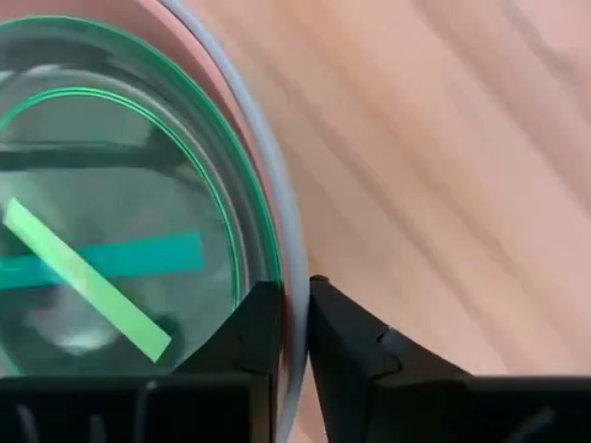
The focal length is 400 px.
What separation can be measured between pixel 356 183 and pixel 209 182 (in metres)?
0.069

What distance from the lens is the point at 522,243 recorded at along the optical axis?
16.7cm

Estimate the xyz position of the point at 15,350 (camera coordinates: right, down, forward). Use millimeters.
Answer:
(-113, 52, 150)

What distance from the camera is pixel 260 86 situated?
17.6 cm

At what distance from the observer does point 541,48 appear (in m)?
0.160

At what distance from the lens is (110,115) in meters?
0.136

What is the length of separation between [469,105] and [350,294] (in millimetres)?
92

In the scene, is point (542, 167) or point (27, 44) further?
point (542, 167)

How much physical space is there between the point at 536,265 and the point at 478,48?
0.089 meters

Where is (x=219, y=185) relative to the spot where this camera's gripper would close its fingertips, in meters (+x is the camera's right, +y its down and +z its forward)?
(-0.026, -0.031, 0.020)

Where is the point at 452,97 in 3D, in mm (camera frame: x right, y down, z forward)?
(62, -49, 166)

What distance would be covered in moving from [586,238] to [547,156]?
0.115 feet

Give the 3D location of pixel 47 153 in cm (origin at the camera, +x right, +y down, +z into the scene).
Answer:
(-9.4, -2.6, 14.3)

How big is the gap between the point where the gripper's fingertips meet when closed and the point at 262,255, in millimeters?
22

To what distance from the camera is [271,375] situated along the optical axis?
0.065 m

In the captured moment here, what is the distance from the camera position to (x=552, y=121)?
162 mm

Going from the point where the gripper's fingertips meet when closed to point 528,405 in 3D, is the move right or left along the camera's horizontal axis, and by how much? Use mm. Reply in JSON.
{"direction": "right", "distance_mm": 20}

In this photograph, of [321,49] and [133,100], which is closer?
[133,100]

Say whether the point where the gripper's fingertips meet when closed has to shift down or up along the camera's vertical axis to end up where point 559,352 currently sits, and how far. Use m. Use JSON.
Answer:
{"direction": "down", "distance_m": 0.033}

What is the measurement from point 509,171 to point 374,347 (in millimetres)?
127

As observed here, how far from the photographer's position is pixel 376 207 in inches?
6.84

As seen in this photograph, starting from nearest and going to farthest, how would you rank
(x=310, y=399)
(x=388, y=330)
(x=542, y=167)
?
(x=388, y=330), (x=542, y=167), (x=310, y=399)

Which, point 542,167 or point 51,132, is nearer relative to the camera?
point 51,132

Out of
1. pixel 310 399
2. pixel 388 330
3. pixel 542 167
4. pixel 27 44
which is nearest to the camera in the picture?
pixel 388 330

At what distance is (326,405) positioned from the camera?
9.0 cm

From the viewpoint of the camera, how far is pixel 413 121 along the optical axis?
0.169 meters

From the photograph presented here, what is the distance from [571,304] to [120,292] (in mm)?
176
